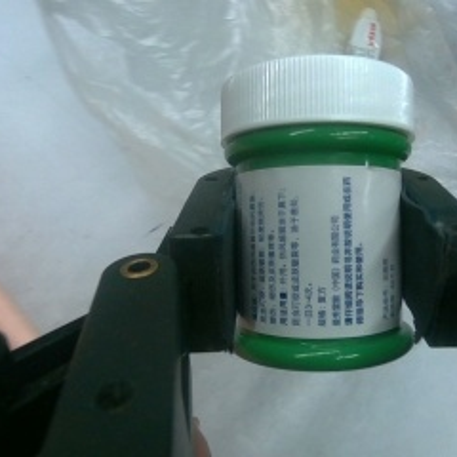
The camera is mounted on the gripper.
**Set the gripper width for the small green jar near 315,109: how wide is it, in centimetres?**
About 3.6 cm.

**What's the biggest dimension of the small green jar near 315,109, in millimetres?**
About 64 mm.

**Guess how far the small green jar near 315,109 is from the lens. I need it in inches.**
About 3.3 in.

